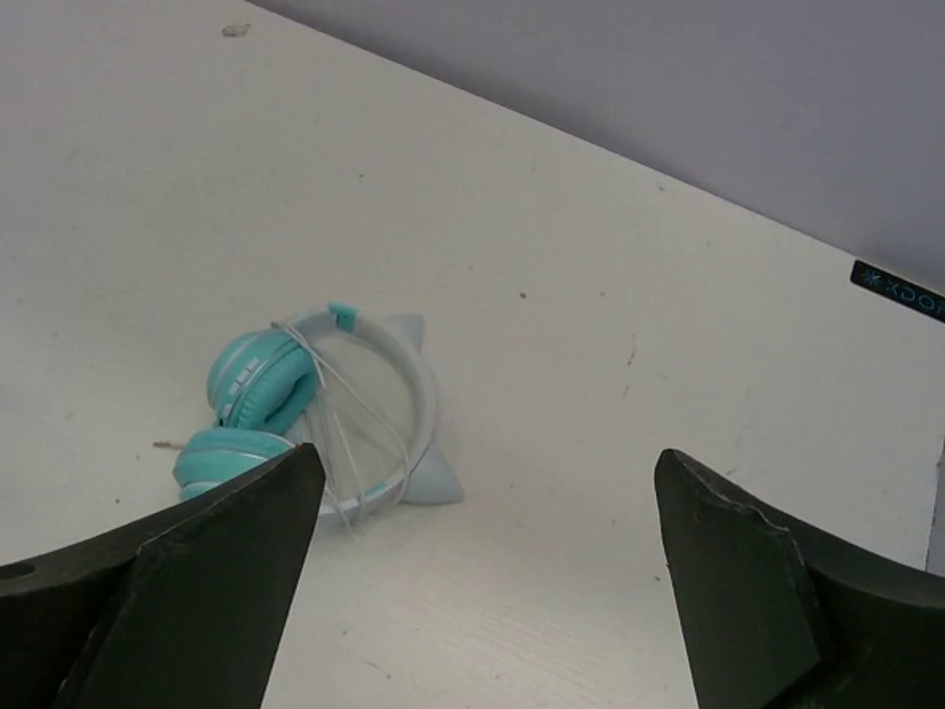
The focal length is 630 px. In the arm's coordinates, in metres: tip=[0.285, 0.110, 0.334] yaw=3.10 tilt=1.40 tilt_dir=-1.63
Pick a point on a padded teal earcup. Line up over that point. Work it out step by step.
Padded teal earcup: pixel (262, 380)
Going straight down, the gripper lands at: (465, 648)
Offset right in the picture ~ -0.147 m
Offset up in the picture ~ 0.158 m
Picture right, in the arm's axes = (cos(yaw), sin(yaw)) = (cos(3.10), sin(3.10)) = (-0.999, 0.042)
Picture up, in the arm's axes = (-sin(yaw), cos(yaw)) = (-0.042, -0.999)
Move = offset right * picture right + offset up * picture up = -0.147 * (-0.999, 0.042) + 0.158 * (-0.042, -0.999) = (0.140, -0.164) m
Goal = tip + move = (0.285, 0.110) + (0.140, -0.164) = (0.425, -0.054) m
Distance to move = sqrt(0.140**2 + (-0.164)**2) = 0.216 m
Lined up before the move (within 0.02 m)? 0.216 >= 0.02, so no
